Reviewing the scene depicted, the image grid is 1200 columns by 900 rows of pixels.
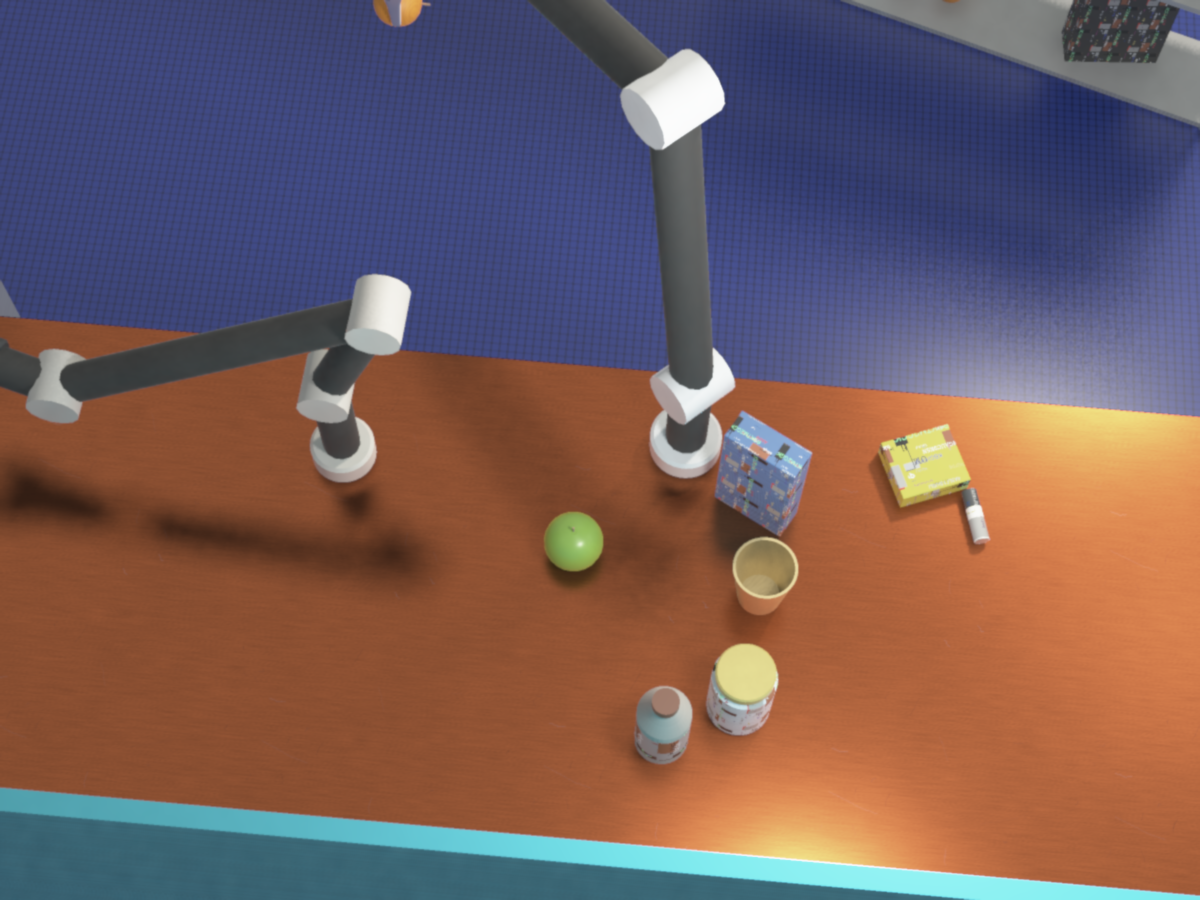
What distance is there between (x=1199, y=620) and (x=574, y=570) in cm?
73.1

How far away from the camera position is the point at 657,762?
2.258 m

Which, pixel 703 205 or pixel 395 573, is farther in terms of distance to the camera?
pixel 395 573

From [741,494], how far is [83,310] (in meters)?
1.370

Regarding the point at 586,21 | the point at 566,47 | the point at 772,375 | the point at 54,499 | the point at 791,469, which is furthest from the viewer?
the point at 566,47

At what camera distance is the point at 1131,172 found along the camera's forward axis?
3.369 metres

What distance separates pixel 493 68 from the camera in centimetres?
344.2

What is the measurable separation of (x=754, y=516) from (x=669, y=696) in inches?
12.20

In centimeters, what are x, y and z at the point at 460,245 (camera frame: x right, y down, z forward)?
(-22.9, -33.6, 329.7)

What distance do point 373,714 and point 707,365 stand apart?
0.550 m

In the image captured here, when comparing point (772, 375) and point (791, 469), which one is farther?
point (772, 375)

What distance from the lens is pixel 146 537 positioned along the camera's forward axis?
2369 mm

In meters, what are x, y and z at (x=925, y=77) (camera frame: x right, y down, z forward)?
(0.559, -0.639, 3.444)

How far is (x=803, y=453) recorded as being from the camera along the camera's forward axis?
87.82 inches

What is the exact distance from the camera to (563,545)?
2307 millimetres

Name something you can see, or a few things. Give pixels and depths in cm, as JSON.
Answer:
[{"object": "cup", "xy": [763, 574], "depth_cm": 235.2}, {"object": "battery", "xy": [975, 516], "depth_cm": 237.2}]

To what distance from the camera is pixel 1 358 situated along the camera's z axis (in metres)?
2.212

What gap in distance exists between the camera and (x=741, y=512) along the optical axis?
7.833 feet
